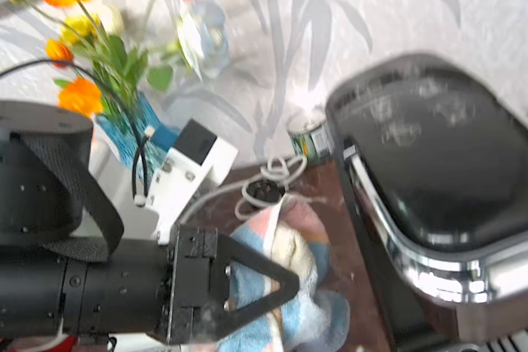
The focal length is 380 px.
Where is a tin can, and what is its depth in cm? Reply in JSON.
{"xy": [308, 131], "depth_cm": 60.0}
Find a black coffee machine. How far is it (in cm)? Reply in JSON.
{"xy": [478, 214], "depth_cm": 17.1}
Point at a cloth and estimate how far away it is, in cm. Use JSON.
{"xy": [304, 331], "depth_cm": 27.2}
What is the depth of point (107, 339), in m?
0.234
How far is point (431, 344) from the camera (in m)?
0.341
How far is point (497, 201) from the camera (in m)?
0.172
